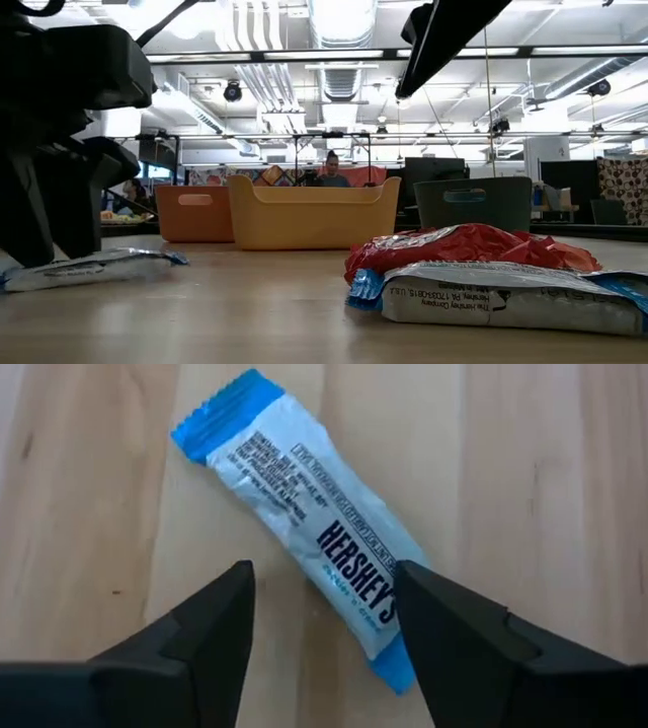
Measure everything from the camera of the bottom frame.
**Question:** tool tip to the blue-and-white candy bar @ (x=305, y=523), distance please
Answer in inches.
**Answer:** 0.7

